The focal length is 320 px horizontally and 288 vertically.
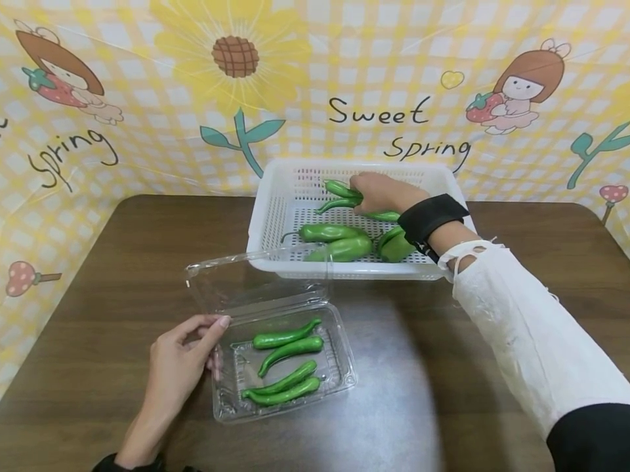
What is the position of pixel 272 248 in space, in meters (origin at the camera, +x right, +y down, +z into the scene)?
(-0.068, 0.023, 0.528)

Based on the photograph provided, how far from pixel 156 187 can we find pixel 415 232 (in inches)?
20.83

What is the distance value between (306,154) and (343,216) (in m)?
0.15

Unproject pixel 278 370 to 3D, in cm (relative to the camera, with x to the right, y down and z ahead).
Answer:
(-5.2, 21.6, 46.7)

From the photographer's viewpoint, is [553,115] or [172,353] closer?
[172,353]

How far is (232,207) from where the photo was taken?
677 mm

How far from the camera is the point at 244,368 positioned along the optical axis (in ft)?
1.51

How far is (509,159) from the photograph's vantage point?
0.57 m

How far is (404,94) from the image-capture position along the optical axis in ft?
1.52

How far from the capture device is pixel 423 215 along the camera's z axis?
0.39 m

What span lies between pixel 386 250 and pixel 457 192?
0.18m

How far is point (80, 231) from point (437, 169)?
2.102 ft

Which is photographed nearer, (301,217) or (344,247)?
(344,247)

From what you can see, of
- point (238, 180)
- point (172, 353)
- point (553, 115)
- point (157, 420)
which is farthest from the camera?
point (238, 180)

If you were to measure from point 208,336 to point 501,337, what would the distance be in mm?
336

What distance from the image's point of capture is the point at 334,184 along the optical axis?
1.895ft

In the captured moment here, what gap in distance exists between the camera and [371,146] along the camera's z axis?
570 millimetres

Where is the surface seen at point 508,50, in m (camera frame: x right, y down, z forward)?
(0.257, -0.274, 0.403)

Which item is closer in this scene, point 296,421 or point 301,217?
point 296,421

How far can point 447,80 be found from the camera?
0.44 metres

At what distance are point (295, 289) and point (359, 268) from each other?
163mm

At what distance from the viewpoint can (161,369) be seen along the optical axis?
0.37 m

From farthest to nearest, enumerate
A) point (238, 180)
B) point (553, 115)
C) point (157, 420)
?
point (238, 180)
point (553, 115)
point (157, 420)
